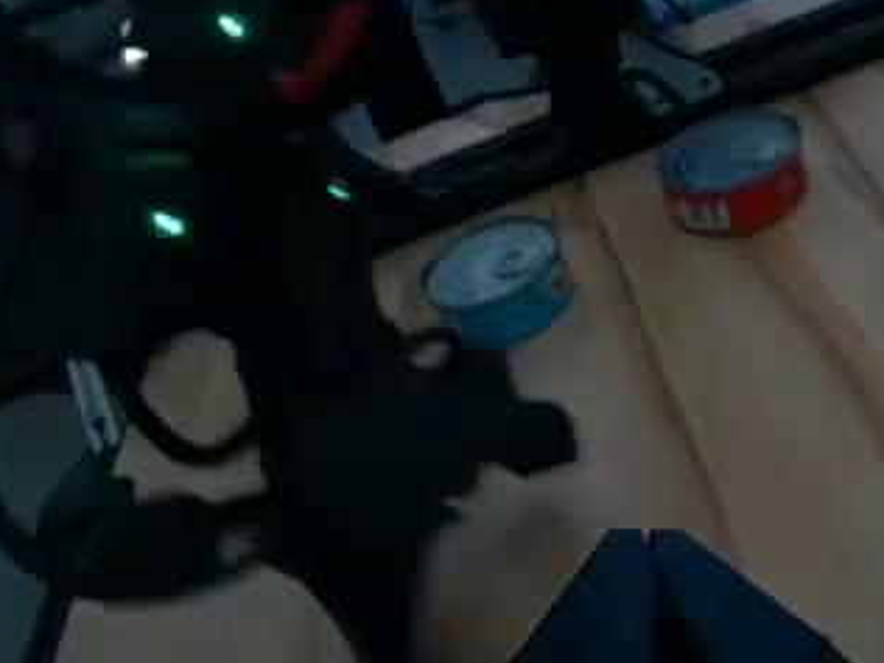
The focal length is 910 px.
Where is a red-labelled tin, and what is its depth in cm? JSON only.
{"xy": [734, 163], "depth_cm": 52.4}
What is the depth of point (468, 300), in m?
0.509
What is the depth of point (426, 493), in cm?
31.9
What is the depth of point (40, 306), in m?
0.261
